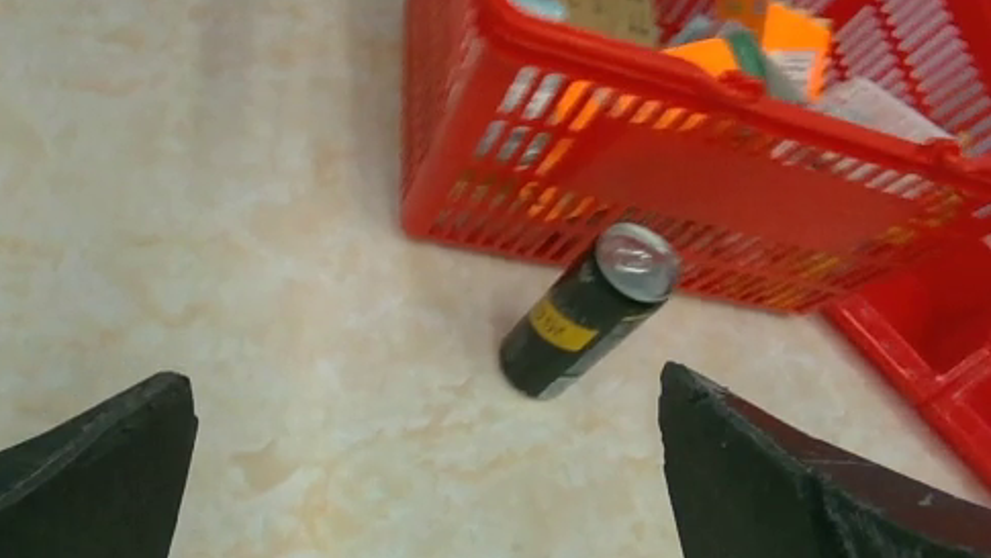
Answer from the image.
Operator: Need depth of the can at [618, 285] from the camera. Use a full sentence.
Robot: Looking through the camera, the can at [618, 285] is about 45.4 cm away.
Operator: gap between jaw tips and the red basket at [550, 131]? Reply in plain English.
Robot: Straight-line range from the fingertips to the red basket at [550, 131]: 34.9 cm.
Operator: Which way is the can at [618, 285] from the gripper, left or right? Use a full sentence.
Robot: To line up with the can at [618, 285], the gripper must shift right.
